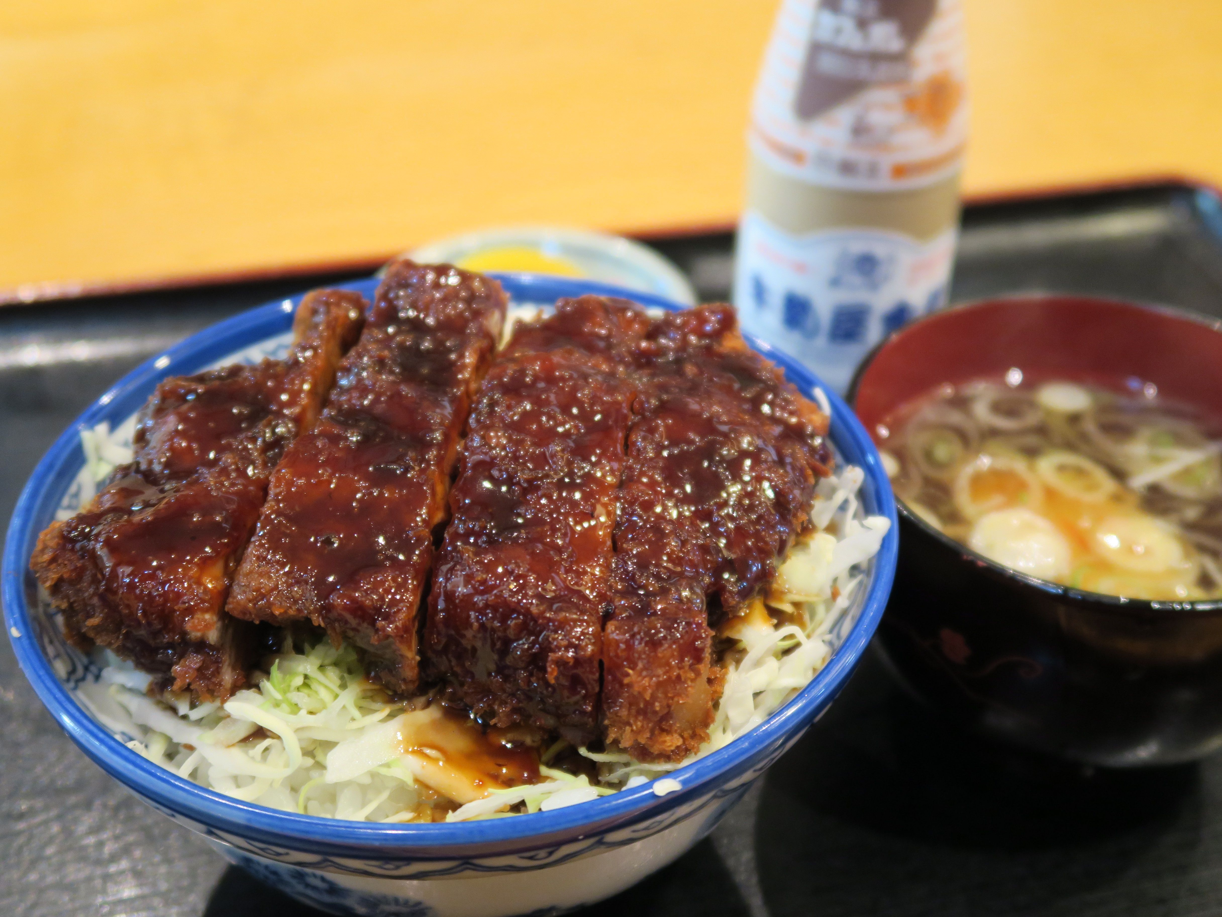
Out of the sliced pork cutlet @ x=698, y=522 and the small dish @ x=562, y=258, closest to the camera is the sliced pork cutlet.
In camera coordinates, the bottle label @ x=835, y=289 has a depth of 35 cm.
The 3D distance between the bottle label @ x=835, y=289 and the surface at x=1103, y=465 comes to 8 cm.
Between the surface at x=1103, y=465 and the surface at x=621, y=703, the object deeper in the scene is the surface at x=1103, y=465.
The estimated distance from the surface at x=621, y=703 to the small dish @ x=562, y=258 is 21 cm.
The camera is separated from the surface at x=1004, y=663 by 26 cm.
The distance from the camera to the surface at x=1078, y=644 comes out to 25 cm.
